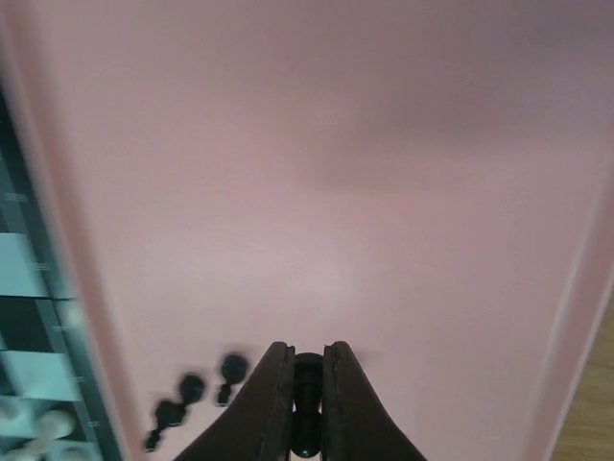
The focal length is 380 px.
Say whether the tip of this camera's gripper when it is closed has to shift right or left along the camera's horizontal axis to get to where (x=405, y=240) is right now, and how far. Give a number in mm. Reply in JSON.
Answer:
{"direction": "right", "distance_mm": 39}

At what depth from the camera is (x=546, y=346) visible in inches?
6.50

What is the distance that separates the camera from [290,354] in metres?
0.084

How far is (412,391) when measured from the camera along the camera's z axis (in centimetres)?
18.4

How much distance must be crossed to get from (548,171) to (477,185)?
2.5cm

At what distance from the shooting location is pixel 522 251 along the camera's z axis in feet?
0.488

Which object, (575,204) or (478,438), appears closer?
(575,204)

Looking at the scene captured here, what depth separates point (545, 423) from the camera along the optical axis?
179 millimetres

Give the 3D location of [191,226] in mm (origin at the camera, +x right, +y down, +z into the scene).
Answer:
(-50, -2, 161)

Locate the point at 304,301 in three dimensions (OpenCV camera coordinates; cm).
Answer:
(-0.1, 3.2, 17.0)

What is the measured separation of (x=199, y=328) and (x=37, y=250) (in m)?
0.078

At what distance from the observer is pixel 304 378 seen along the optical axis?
9.0cm

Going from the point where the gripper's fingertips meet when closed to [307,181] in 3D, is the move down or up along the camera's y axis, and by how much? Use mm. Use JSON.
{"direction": "up", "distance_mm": 53}

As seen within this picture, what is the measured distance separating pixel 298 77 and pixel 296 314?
101mm

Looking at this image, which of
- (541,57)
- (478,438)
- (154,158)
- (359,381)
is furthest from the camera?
(478,438)

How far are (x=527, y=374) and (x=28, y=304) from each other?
23.3cm

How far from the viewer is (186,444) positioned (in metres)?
0.219

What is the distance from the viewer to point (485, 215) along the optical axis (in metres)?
0.145

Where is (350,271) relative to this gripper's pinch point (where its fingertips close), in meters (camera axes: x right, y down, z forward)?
(0.017, -0.016, 0.066)

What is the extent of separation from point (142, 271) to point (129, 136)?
6.1 centimetres

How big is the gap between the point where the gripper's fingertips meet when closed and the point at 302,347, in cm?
8.8

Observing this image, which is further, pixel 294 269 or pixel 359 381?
pixel 294 269

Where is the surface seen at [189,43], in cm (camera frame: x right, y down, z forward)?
(-4.2, -6.6, 13.3)

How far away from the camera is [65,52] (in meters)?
0.138

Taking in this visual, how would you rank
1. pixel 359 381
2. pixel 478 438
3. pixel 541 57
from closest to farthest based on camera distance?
1. pixel 359 381
2. pixel 541 57
3. pixel 478 438

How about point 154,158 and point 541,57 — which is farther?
point 154,158

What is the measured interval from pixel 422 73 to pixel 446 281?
8.3 centimetres
